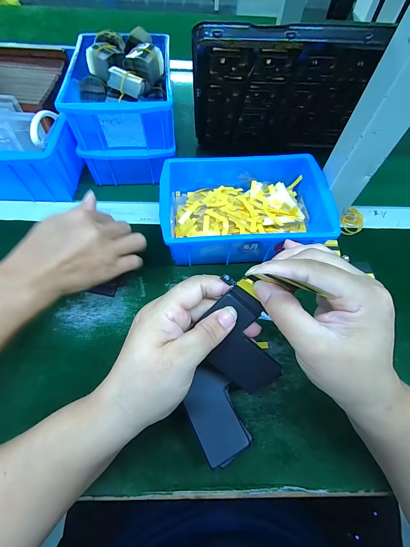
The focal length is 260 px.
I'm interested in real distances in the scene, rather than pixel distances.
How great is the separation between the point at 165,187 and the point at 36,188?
7.47 inches

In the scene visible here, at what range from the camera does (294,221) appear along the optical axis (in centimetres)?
33.5

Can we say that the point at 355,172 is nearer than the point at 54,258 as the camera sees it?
No

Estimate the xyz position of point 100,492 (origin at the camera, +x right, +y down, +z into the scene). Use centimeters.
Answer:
(-8.8, 18.5, 21.8)

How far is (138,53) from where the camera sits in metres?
0.329

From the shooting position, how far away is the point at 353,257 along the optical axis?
351 millimetres

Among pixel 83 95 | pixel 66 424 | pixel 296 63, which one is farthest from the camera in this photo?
pixel 83 95

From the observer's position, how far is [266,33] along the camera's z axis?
219 mm

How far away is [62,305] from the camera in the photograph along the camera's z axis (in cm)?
30.0

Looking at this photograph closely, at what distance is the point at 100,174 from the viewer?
38.0cm

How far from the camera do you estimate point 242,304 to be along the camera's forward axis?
0.190 metres

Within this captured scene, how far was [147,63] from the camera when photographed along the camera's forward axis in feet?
1.060

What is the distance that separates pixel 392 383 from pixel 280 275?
0.304 feet

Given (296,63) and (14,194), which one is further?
(14,194)

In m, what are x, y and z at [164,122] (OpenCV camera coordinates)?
(-0.051, -0.188, 0.320)

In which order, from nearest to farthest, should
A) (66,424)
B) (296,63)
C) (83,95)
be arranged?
(66,424) → (296,63) → (83,95)

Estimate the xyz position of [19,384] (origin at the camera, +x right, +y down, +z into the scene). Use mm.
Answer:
(-185, 110, 258)

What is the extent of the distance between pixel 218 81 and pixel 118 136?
5.46 inches

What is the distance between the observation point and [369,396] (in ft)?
0.499

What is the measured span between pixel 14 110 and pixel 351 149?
0.447 meters

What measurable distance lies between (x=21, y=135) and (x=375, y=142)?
1.493ft

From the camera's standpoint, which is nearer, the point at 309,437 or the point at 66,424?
the point at 66,424

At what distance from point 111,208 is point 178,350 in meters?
0.282
